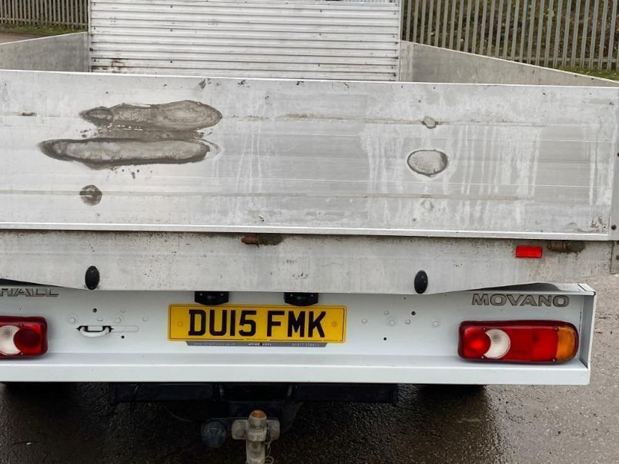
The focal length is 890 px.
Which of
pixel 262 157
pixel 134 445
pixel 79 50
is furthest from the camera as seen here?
pixel 79 50

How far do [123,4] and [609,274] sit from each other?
3.87 m

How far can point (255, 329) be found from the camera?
288 cm

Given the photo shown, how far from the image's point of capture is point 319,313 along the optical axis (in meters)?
2.89

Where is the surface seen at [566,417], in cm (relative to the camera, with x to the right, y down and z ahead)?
(111, 79, 393)

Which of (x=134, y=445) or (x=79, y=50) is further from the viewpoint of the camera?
(x=79, y=50)

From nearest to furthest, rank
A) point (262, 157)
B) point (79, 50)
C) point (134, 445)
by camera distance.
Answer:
1. point (262, 157)
2. point (134, 445)
3. point (79, 50)

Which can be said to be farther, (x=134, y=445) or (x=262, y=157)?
(x=134, y=445)

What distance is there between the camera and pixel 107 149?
2.51 m

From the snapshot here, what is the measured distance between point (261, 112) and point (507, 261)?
88cm

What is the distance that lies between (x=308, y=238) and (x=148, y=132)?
1.86 ft

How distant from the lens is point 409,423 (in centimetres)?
385

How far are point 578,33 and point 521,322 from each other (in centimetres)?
1431

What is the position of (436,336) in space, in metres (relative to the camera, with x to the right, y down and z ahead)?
(0.42, 0.34, 2.96)

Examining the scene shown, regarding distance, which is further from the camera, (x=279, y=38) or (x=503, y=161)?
(x=279, y=38)

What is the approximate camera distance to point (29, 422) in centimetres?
371

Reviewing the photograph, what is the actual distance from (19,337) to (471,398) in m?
2.09

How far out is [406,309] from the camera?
291 cm

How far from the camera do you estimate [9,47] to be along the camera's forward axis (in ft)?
14.7

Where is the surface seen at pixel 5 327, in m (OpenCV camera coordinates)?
(-0.96, 0.30, 2.84)

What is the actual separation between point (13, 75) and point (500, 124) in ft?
4.54

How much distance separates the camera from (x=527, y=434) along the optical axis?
3.77 meters

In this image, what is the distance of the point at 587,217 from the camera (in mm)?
2647
